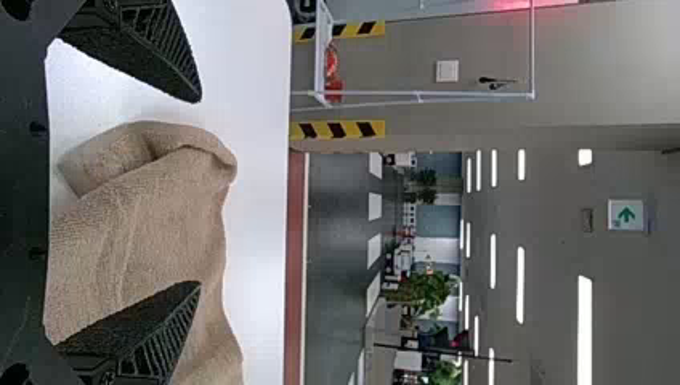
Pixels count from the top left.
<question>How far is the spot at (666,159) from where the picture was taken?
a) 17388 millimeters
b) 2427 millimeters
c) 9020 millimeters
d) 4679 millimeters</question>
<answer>b</answer>
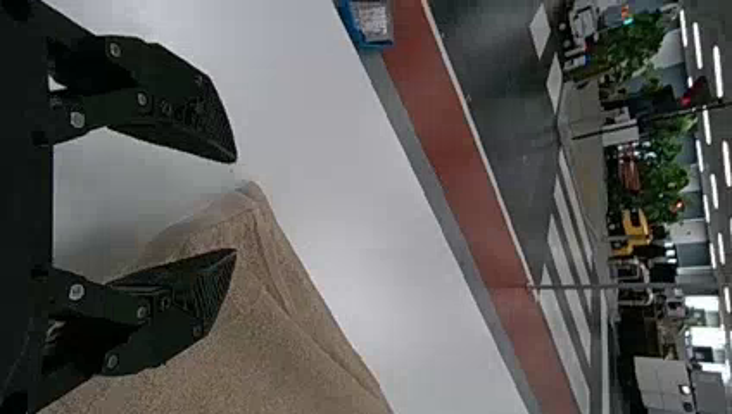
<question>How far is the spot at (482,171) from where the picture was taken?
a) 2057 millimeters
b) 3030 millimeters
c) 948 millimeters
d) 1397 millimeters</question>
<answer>b</answer>
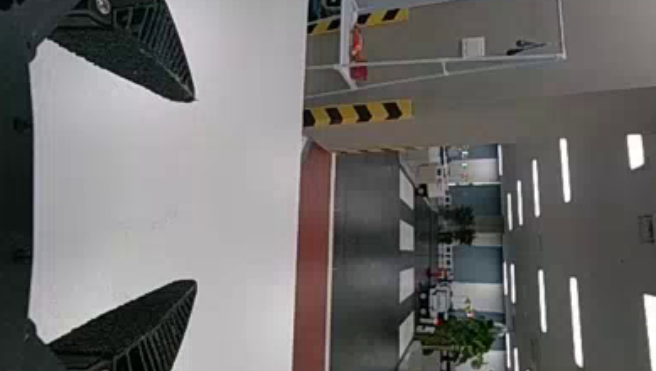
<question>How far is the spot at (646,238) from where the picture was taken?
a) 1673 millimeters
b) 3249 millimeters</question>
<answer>b</answer>
